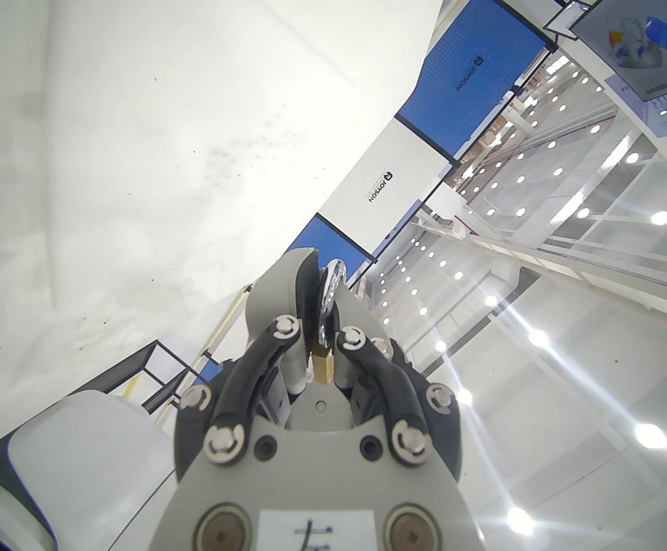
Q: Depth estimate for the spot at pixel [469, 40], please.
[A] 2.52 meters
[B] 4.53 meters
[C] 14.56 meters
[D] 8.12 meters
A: [A] 2.52 meters
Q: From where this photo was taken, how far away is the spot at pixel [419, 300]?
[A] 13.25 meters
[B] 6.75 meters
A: [B] 6.75 meters
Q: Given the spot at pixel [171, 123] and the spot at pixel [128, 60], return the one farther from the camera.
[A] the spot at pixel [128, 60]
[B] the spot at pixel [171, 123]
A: [B] the spot at pixel [171, 123]
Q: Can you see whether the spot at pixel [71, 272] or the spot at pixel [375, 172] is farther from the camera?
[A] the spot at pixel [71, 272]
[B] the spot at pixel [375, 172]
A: [B] the spot at pixel [375, 172]
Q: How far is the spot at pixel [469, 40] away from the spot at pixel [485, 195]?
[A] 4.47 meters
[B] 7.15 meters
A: [A] 4.47 meters
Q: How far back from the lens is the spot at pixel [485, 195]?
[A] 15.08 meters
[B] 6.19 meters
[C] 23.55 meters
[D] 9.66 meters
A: [B] 6.19 meters
